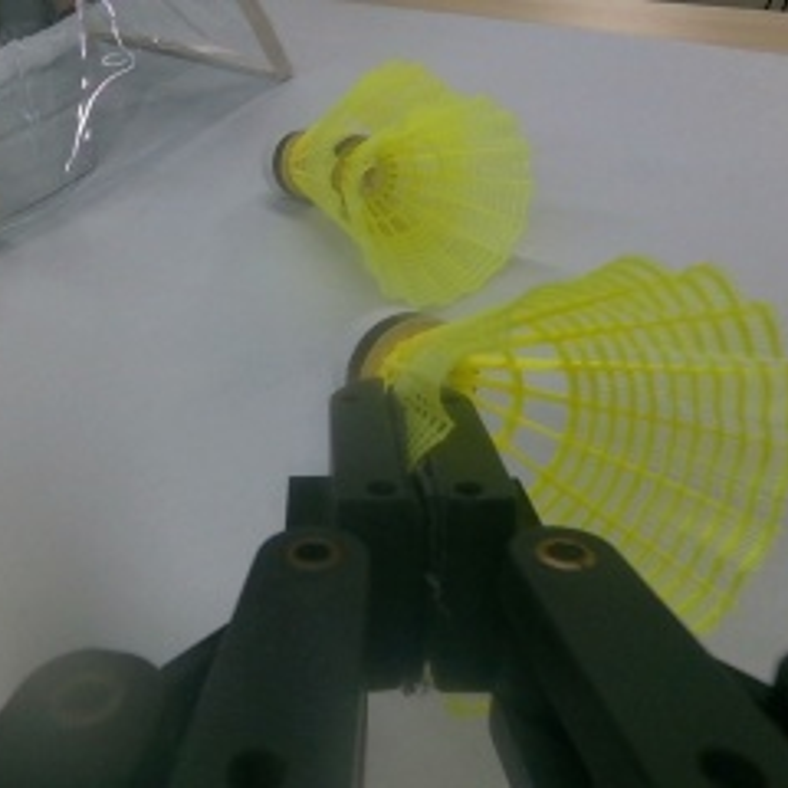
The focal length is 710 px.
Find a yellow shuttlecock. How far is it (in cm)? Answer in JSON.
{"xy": [405, 165], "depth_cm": 24.8}
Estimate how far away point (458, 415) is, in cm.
9.9
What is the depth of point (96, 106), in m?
0.407
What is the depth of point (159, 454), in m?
0.211
